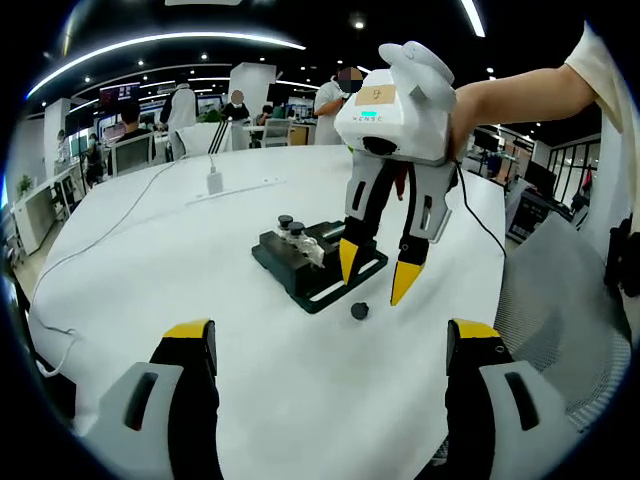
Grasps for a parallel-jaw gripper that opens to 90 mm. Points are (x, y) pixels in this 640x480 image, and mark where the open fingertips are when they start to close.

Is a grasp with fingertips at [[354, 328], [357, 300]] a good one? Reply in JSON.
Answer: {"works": true}

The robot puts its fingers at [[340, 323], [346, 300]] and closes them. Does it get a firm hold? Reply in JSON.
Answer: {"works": false, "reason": "slips"}

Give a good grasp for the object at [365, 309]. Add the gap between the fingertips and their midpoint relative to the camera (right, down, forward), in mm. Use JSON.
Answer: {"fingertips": [[330, 308], [385, 316]], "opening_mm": 60, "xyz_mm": [33, 86, 211]}

